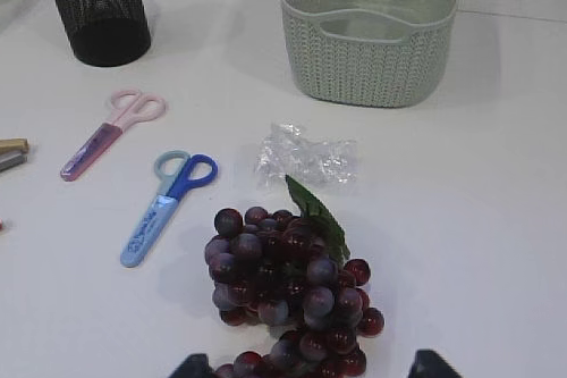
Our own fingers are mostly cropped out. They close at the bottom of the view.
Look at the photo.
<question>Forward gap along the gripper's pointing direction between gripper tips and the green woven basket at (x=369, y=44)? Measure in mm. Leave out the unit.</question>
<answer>389</answer>
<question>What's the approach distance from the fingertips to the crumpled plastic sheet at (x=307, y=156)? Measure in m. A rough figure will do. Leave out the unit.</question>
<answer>0.38</answer>
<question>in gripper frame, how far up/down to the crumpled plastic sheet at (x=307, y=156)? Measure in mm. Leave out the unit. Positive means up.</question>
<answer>-54</answer>
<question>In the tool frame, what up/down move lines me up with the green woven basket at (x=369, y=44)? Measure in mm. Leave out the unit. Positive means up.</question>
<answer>37</answer>
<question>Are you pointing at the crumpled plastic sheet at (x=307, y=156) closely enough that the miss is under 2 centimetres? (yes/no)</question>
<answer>no</answer>
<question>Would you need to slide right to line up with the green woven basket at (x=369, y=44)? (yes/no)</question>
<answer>yes</answer>
